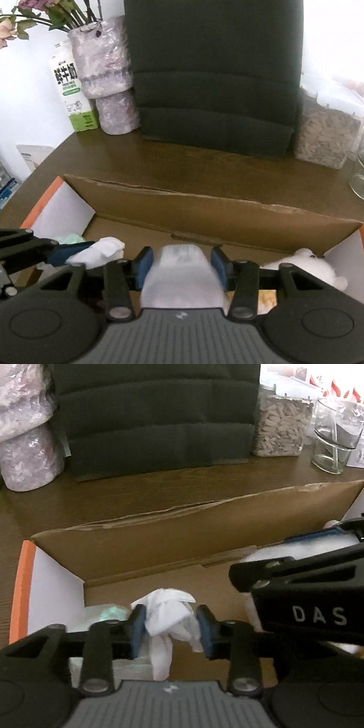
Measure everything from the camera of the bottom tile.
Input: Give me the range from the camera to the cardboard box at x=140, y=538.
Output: 0.192m
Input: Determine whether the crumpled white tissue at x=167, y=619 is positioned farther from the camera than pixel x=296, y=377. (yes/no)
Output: no
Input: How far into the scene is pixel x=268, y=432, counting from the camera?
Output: 0.342m
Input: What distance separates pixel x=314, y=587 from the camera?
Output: 0.070m
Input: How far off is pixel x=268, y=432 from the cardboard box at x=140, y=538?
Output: 0.274m
